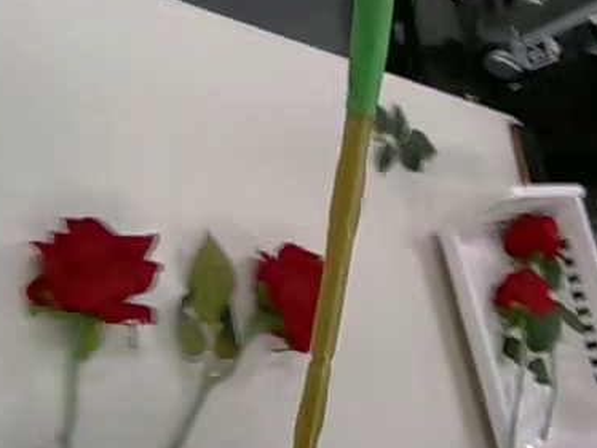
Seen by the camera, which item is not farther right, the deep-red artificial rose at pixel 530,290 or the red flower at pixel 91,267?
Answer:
the red flower
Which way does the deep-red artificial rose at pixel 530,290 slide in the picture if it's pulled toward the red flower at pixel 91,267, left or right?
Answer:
left
